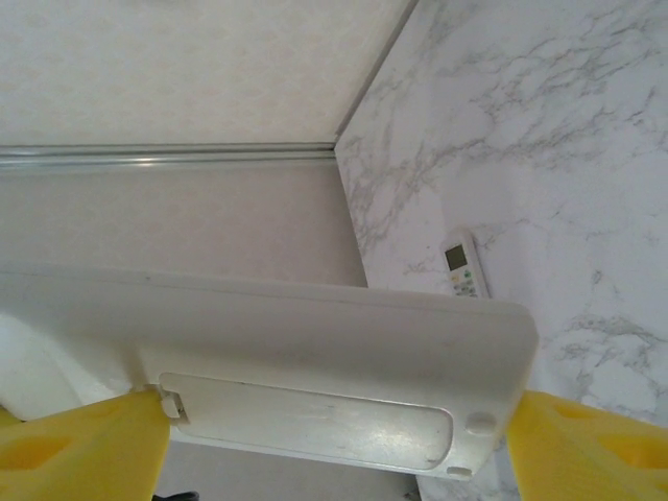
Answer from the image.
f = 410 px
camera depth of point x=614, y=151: 13.5 inches
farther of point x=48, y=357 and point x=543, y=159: Point x=543, y=159
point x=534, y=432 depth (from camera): 3.2 inches
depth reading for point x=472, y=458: 3.3 inches
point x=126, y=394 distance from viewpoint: 3.4 inches
